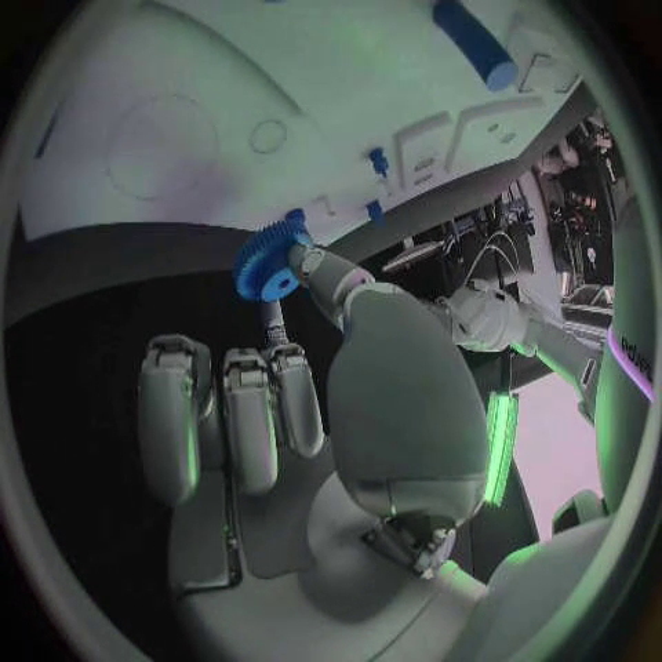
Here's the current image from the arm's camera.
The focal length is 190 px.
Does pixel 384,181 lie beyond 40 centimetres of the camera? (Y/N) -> N
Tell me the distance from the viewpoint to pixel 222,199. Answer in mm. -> 122 millimetres
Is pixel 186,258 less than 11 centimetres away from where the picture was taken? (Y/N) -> N
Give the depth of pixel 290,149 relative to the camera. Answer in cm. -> 10.8 centimetres
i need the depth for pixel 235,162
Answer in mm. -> 95 millimetres
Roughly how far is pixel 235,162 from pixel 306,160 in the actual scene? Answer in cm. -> 5.7 centimetres
